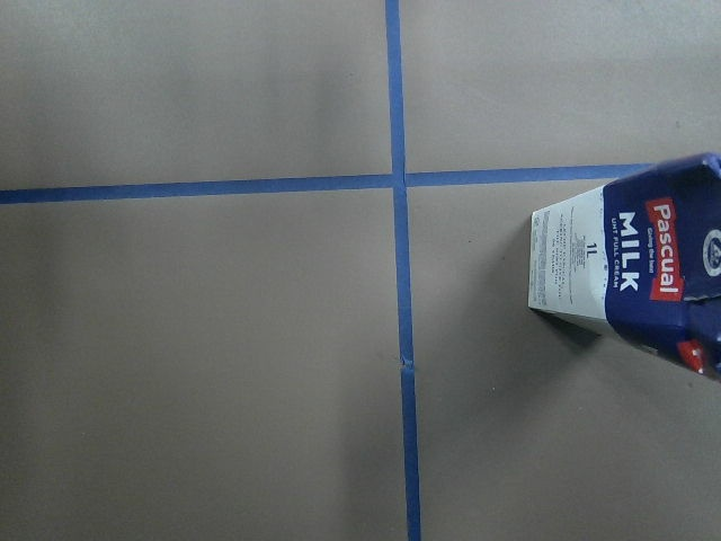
Operator: How far from the camera would you say the surface at (521, 420) is? Give it in centimetres. Answer in a sentence.
Robot: The depth is 38.3 cm.
Operator: I want to know how far the surface at (596, 449) is from the camera. Give it in centimetres. Tell me briefly.
Robot: Close to 38.3 cm.
Operator: How far is the surface at (103, 486) from me, looking through this camera? Give it in centimetres. Tell me briefly.
Robot: Roughly 38.3 cm.
